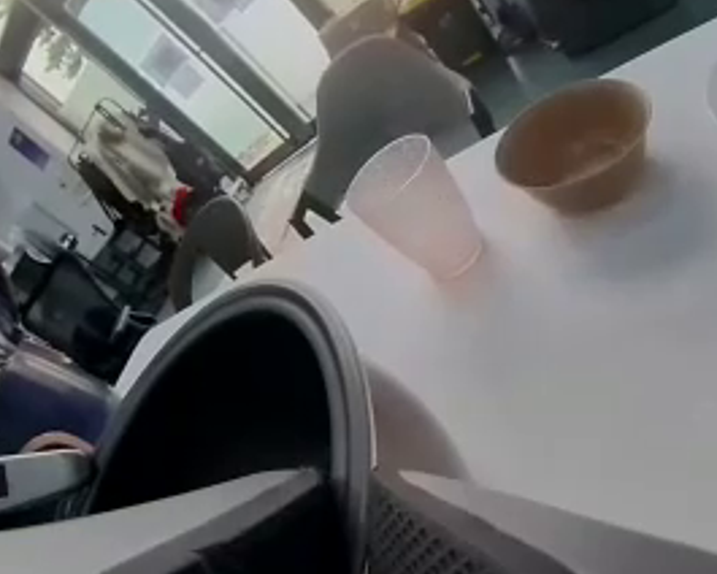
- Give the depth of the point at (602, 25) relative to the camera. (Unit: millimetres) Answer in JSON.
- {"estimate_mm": 1513}
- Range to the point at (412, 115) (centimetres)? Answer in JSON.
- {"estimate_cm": 97.4}
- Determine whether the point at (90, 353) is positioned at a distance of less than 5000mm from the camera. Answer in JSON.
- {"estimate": true}
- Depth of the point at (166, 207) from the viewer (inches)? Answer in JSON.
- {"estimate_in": 142.2}
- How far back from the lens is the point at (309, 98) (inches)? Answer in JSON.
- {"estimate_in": 126.2}
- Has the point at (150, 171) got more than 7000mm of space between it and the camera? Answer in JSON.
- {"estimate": false}
